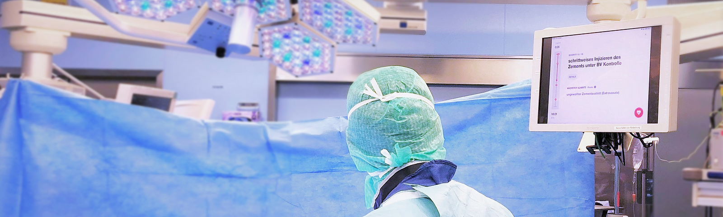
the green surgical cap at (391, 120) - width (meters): 0.23
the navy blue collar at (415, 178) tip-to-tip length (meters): 0.22
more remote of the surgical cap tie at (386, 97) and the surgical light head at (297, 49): surgical light head
